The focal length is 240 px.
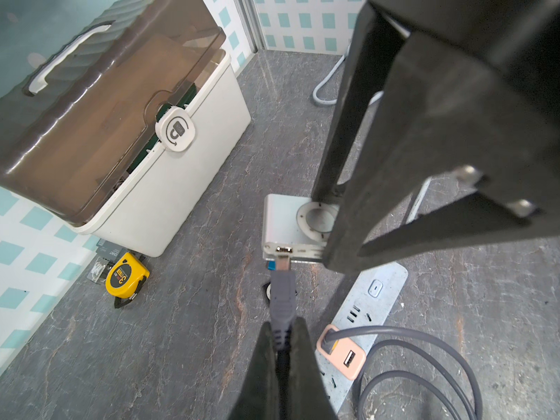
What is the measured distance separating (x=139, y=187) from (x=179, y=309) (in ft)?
0.564

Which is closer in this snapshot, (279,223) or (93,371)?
(279,223)

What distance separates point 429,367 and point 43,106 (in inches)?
18.69

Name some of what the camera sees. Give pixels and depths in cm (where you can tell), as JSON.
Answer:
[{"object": "white storage box", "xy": [160, 181], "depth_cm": 33.3}, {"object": "power strip", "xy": [371, 299], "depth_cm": 26.5}, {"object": "pink charger", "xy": [345, 358], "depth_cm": 20.9}, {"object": "grey cable plug", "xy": [283, 291]}]

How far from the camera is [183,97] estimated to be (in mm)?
324

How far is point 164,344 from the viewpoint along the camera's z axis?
1.082 feet

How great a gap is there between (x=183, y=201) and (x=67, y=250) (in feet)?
0.829

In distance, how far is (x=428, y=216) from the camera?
81 millimetres

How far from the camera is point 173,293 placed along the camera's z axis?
0.361 meters

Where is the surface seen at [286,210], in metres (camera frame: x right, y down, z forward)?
(0.003, 0.000, 0.111)

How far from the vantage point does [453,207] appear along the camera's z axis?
0.251ft

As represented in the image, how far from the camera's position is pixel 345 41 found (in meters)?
0.538

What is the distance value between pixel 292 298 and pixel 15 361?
548 millimetres

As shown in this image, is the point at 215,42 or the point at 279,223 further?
the point at 215,42

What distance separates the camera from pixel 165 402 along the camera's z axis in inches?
11.73

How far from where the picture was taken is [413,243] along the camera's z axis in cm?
8.0

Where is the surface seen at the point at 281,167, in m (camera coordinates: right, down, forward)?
(0.003, -0.071, 0.415)

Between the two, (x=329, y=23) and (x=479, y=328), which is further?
(x=329, y=23)
